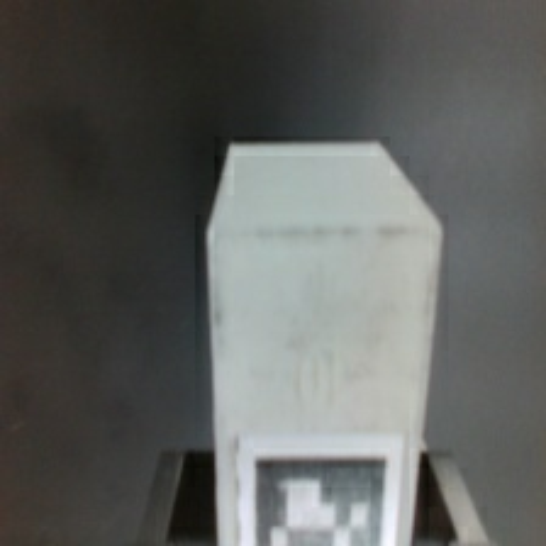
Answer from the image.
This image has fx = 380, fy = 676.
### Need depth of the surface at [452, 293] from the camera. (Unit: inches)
Around 5.9 in.

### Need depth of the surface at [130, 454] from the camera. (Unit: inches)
Around 5.9 in.

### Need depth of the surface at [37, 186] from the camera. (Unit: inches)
Around 5.1 in.

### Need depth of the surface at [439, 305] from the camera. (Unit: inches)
Around 5.9 in.

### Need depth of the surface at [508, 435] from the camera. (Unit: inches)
Around 6.4 in.

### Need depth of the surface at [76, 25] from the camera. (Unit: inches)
Around 4.8 in.

